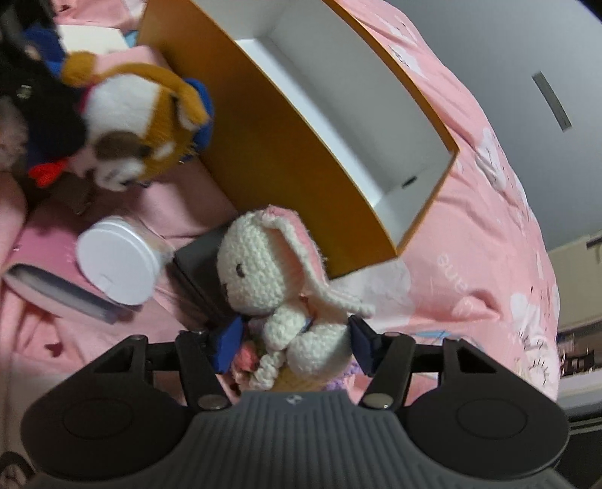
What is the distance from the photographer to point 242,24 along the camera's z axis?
26.8cm

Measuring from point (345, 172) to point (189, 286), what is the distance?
126 mm

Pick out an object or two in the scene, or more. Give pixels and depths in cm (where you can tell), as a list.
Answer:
- thin book [56, 293]
- white crocheted rabbit [271, 278]: 13.9 cm
- dark box [199, 271]: 18.1 cm
- white round case [116, 259]

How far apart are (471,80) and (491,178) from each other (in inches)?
54.64

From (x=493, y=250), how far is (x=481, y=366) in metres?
0.369

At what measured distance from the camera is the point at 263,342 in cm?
13.0

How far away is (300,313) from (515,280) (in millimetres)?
396

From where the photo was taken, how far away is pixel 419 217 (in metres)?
0.183

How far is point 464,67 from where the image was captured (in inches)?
53.95

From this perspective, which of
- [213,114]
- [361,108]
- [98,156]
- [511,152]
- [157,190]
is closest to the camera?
[98,156]

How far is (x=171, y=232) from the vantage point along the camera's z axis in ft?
0.662

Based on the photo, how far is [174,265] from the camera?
18.5cm

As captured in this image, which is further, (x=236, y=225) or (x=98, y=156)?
(x=236, y=225)

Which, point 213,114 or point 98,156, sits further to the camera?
point 213,114

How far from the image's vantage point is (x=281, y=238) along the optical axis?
0.462ft

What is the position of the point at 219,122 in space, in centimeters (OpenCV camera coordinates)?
(-5.4, -9.2, 17.8)

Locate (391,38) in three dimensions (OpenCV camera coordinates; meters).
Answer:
(0.257, -0.578, 0.565)

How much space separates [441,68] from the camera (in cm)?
60.5
